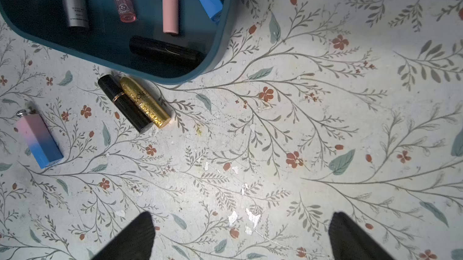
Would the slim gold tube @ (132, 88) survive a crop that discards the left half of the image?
No.
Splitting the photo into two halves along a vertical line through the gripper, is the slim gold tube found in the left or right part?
Left.
